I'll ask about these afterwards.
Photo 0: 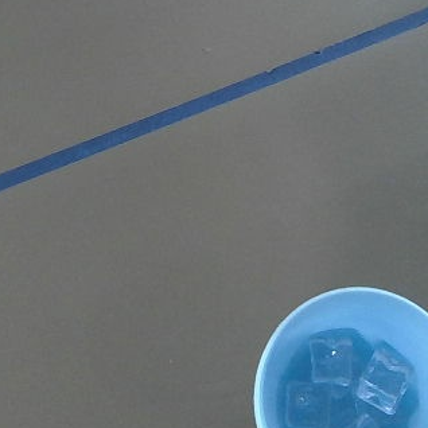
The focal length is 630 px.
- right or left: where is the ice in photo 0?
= right
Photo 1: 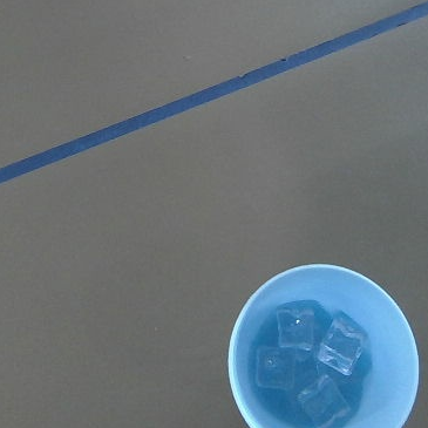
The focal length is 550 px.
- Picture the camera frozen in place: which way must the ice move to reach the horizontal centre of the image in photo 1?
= left
